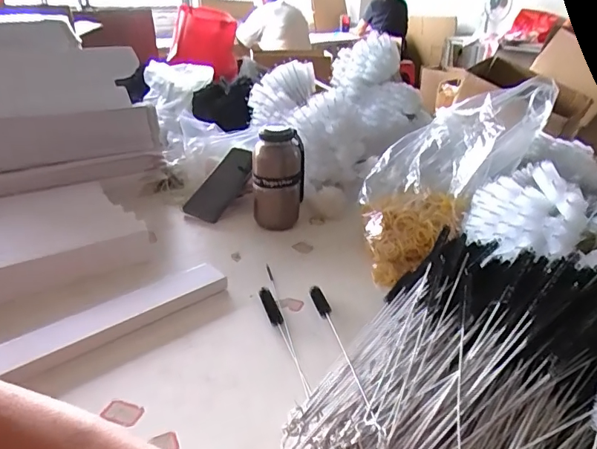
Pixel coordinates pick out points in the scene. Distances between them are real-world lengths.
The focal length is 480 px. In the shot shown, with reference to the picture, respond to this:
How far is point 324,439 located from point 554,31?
7.327 feet

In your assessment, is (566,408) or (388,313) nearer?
(566,408)

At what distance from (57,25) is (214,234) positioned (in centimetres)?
85.2

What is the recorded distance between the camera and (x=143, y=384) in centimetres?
46.5

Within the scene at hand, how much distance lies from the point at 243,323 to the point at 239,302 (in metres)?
0.05

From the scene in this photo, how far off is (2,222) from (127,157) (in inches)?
8.55

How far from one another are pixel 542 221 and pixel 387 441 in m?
0.30

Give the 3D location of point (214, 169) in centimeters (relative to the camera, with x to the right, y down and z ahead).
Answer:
(-14.8, -9.8, 84.7)

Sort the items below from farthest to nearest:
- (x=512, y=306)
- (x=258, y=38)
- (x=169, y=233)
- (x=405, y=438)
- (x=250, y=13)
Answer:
(x=258, y=38) > (x=250, y=13) > (x=169, y=233) > (x=512, y=306) > (x=405, y=438)

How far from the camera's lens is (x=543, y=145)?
861 millimetres

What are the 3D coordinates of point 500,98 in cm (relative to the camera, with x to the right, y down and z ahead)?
(26.4, -16.5, 62.6)

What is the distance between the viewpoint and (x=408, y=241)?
0.64 metres

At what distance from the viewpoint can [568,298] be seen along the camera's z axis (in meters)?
0.42

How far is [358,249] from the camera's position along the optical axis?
0.68 metres

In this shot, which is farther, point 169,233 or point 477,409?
point 169,233

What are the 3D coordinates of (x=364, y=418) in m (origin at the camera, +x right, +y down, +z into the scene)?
(0.051, 0.150, 0.372)

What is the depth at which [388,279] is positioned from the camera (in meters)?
0.63

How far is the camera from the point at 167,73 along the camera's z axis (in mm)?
1129

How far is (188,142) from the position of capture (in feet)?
2.98

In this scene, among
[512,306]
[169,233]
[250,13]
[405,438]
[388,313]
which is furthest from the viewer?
[250,13]

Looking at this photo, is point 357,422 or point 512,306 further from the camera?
point 512,306

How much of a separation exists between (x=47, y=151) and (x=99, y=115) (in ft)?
0.32

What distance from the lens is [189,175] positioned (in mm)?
885
